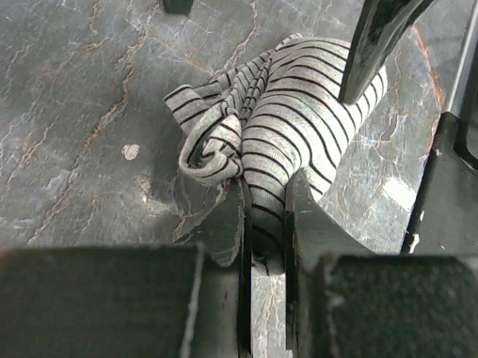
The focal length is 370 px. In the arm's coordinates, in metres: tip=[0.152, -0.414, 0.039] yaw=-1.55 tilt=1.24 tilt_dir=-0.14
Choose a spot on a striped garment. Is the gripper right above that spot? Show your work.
Striped garment: at (266, 120)
Going straight down, the gripper lands at: (273, 180)
Error right in the picture ≈ -0.011 m
Error up in the picture ≈ 0.019 m
Picture right, in the arm's axes = (cos(yaw), sin(yaw)) = (cos(-1.55), sin(-1.55)) = (0.021, -1.000)
Picture up, in the arm's axes = (-sin(yaw), cos(yaw)) = (1.000, 0.021)
Move = error right * picture right + error up * picture up = -0.011 * (0.021, -1.000) + 0.019 * (1.000, 0.021) = (0.019, 0.011) m
Goal = tip + move = (0.152, -0.414) + (0.019, 0.011) = (0.171, -0.403) m
Distance to move = sqrt(0.019^2 + 0.011^2) = 0.022 m
Lined up (within 0.02 m)? 0.022 >= 0.02, so no
